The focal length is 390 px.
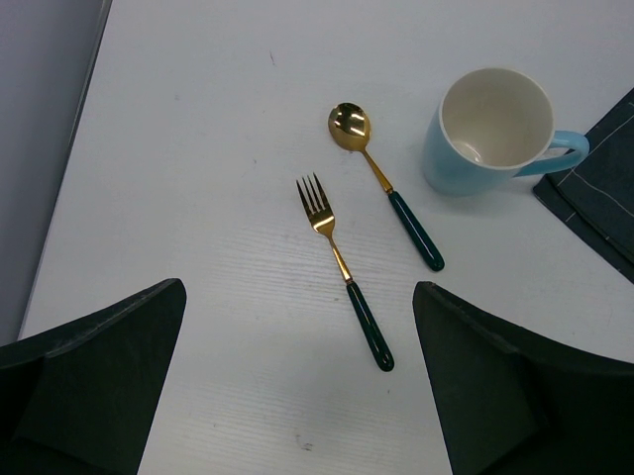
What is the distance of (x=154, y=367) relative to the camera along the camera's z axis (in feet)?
0.40

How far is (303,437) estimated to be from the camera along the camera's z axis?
33.7 centimetres

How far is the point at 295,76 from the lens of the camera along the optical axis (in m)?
0.40

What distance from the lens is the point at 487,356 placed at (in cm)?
8.7

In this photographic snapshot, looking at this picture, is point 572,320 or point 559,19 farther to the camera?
point 559,19

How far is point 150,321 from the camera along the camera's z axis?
119mm

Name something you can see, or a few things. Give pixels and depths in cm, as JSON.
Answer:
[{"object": "fork", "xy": [342, 267], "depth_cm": 35.9}, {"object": "light blue mug", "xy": [490, 129], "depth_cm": 33.7}, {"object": "spoon", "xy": [386, 188], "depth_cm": 36.9}]

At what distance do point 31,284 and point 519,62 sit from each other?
549 mm

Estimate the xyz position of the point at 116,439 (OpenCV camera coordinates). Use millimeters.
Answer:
(-51, 51, 99)

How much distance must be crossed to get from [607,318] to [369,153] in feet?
0.86

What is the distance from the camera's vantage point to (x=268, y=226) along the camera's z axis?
0.37 m

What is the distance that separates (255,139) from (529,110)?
0.24m

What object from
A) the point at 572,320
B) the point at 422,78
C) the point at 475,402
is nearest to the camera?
the point at 475,402

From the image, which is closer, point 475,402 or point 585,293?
point 475,402

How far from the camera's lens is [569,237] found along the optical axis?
35.6 cm

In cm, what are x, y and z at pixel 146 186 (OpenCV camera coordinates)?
(-16.8, -5.8, 38.9)

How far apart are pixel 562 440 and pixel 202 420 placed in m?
0.34

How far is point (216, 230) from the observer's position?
37.6 cm
